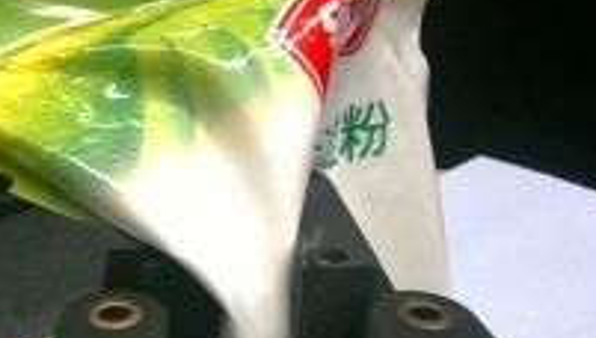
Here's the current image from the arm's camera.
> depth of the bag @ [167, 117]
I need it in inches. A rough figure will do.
3 in
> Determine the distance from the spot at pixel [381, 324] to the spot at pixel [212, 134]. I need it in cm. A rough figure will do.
3 cm
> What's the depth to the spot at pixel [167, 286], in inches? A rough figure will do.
3 in
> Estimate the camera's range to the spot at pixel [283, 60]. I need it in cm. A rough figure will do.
9 cm
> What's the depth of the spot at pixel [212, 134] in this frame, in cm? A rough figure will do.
9 cm
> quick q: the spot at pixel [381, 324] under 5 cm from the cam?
No
